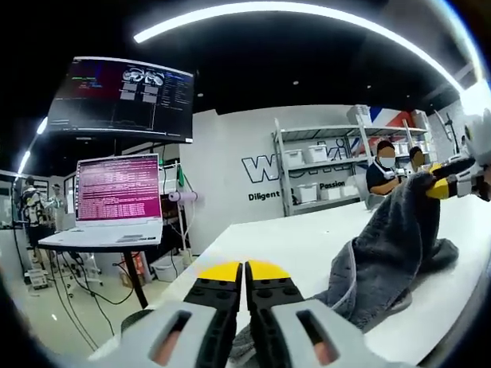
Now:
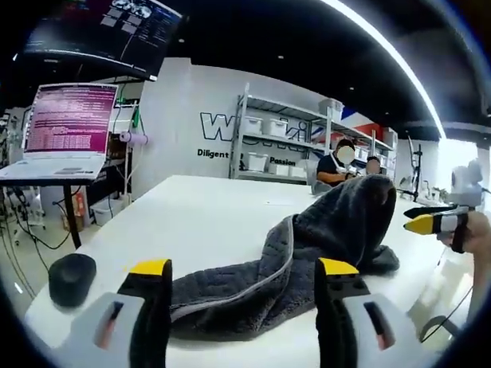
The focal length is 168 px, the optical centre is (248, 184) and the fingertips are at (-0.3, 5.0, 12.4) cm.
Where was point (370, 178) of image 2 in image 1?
[413, 178]
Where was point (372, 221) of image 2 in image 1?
[424, 221]
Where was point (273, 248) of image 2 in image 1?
[339, 275]
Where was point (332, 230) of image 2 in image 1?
[391, 242]
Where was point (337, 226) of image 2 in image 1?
[394, 237]
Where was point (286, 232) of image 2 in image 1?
[348, 257]
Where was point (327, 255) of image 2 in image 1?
[389, 268]
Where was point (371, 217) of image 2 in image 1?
[422, 217]
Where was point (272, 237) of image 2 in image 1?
[337, 266]
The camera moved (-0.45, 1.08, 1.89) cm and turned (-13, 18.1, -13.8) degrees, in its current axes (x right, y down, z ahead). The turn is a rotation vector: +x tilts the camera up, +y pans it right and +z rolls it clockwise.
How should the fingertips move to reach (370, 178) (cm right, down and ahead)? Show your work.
In image 1: (413, 178)
Lens distortion: too large to triangulate
Estimated depth ~ 20.9 cm
Right of the camera ~ 18.7 cm
Down from the camera ~ -0.9 cm
From the fingertips = (right, down, depth) - fingertips = (18.7, -0.9, 20.9) - (-0.3, 5.0, 12.4) = (19.0, -5.9, 8.5) cm
Between the fingers? no
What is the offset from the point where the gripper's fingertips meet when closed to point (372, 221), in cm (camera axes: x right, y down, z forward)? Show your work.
In image 1: (424, 221)
Lens distortion: too large to triangulate
Estimated depth ~ 21.1 cm
Right of the camera ~ 19.9 cm
Down from the camera ~ 6.1 cm
From the fingertips = (right, down, depth) - fingertips = (19.9, 6.1, 21.1) - (-0.3, 5.0, 12.4) = (20.2, 1.1, 8.7) cm
Between the fingers? no
